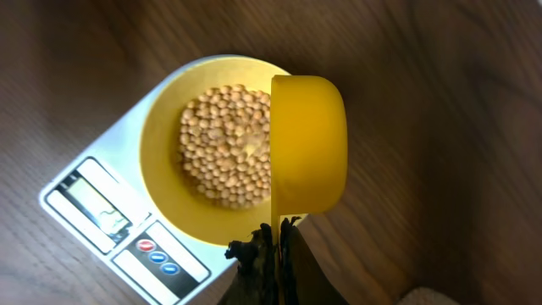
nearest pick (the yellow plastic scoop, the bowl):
yellow plastic scoop
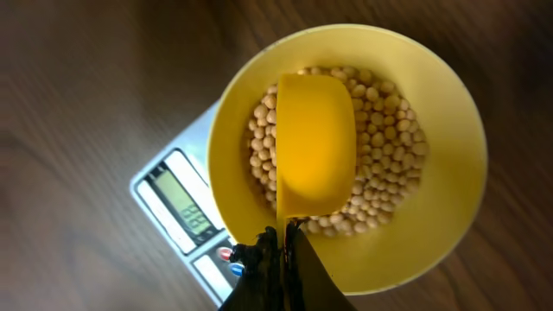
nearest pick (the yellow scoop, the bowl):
yellow scoop
